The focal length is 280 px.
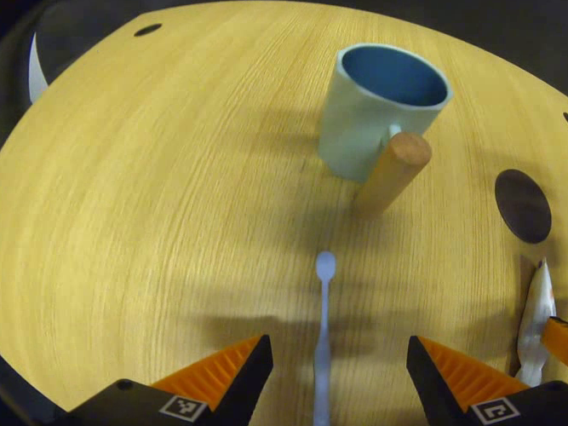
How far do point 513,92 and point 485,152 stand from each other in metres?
0.210

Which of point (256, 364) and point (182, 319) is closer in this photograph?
point (256, 364)

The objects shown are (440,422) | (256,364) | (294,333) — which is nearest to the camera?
(440,422)

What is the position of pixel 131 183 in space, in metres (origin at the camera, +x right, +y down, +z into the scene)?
(-0.130, -0.029, 0.204)

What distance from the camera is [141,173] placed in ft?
0.681

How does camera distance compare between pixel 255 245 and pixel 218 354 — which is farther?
pixel 255 245

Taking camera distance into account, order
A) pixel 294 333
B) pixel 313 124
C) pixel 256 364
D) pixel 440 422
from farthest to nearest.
1. pixel 313 124
2. pixel 294 333
3. pixel 256 364
4. pixel 440 422

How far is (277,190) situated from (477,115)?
26.1cm

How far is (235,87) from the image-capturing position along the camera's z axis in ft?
0.808

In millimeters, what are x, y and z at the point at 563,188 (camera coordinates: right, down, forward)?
(354, -45, 211)

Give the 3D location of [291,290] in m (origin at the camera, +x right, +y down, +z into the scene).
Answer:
(0.004, 0.058, 0.174)

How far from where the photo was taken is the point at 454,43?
1.053ft

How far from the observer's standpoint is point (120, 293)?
171mm

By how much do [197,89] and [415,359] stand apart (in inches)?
12.28

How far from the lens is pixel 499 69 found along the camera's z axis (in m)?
0.301

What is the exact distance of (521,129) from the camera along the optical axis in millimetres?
244

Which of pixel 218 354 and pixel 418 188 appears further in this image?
pixel 418 188

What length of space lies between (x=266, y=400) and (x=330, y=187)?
18.3 cm

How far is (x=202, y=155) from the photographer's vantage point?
0.701 feet

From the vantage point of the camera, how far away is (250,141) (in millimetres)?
219

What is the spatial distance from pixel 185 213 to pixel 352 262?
0.422 feet

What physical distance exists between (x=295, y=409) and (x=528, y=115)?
49.6 centimetres

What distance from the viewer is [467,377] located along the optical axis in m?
0.076
